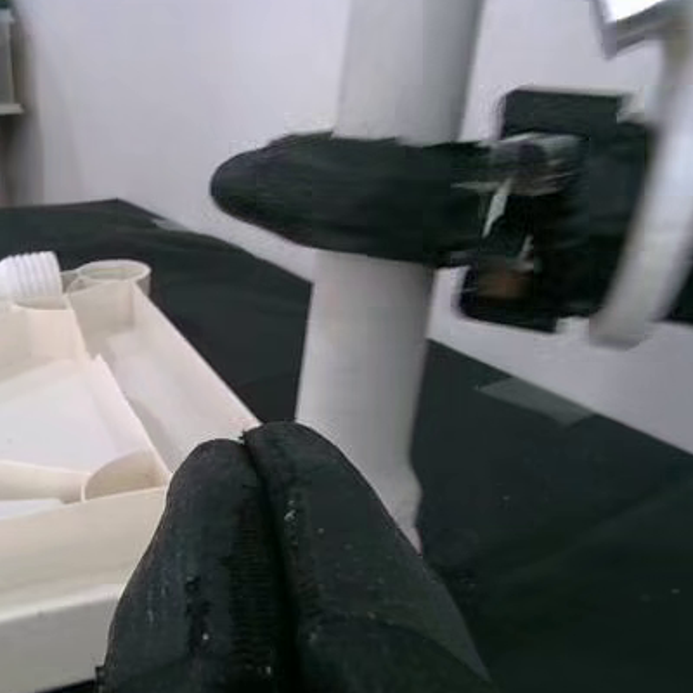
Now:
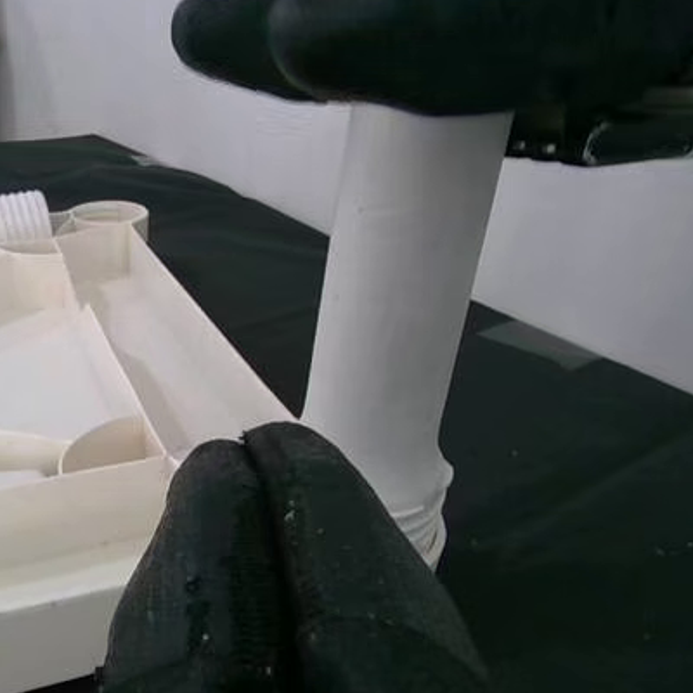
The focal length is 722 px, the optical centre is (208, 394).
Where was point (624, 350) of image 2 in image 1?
[617, 407]
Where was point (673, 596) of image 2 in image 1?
[653, 641]
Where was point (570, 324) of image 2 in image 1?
[566, 382]
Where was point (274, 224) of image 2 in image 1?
[286, 284]
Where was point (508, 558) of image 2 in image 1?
[496, 602]
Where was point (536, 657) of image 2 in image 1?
out of view
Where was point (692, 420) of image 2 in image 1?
[682, 474]
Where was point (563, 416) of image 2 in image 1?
[557, 469]
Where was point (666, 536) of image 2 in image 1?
[650, 584]
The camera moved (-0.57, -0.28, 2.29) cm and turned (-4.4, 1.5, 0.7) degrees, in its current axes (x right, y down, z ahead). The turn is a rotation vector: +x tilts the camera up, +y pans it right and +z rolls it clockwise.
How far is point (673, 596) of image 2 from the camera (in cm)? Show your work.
Match in image 1: (653, 641)
Lens distortion: small
Corrected for the turn = (653, 641) rotated by (4.4, -1.5, -0.7) degrees = (620, 572)
Disparity in x = 620 - 673 = -53 px
Pixels from centre = 620 - 208 = 412 px
Depth = (focal length * move right - pixels from centre * move ahead) / disparity = (722 * (-0.57) - 412 * 2.29) / (-53) = (-411.54 - 943.48) / (-53) = -1355.02 / (-53) = 25.6 cm
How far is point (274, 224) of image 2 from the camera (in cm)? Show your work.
Match in image 1: (286, 284)
Lens distortion: small
Corrected for the turn = (286, 284) rotated by (4.4, -1.5, -0.7) degrees = (266, 226)
Disparity in x = 266 - 274 = -8 px, too small to triangulate
Depth by eye ~ 62.6 cm
